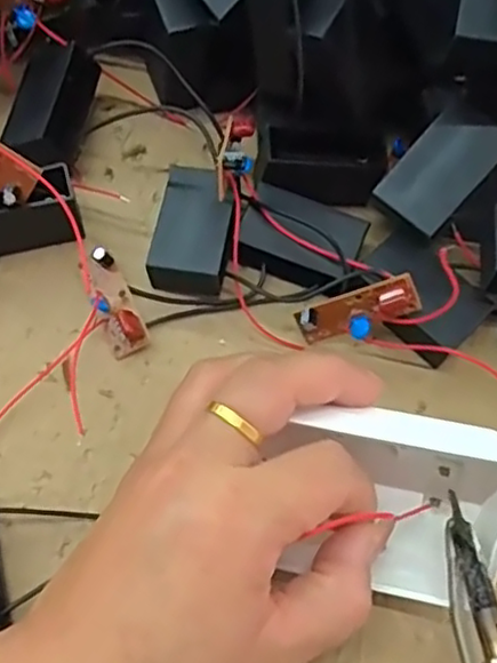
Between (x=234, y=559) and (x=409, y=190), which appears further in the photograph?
(x=409, y=190)

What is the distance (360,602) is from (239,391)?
71mm

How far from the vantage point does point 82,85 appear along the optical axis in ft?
1.02

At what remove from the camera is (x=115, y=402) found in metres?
0.27

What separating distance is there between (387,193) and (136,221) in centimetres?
10.3

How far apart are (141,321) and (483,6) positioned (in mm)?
156

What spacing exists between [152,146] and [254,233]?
0.07m

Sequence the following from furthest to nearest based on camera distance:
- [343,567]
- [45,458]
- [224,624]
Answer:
[45,458] > [343,567] > [224,624]

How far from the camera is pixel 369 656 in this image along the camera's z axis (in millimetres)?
236

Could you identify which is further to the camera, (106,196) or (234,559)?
(106,196)

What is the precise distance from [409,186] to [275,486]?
0.14 metres

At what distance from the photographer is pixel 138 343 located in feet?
0.89

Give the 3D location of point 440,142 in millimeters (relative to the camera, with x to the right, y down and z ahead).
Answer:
(71, -70, 276)

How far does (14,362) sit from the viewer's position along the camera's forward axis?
0.885 ft

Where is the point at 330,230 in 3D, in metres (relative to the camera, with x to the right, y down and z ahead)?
(0.032, -0.039, 0.285)

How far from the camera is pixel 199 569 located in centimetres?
17.8

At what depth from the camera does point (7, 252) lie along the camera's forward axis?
11.27 inches

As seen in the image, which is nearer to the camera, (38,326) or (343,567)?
(343,567)

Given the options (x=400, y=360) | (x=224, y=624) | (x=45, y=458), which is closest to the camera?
(x=224, y=624)

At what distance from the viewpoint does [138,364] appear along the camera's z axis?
0.891ft

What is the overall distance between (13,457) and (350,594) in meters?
0.13

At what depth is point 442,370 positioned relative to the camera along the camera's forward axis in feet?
0.92

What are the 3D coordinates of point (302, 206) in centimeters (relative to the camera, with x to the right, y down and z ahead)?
(2.1, -5.0, 28.8)
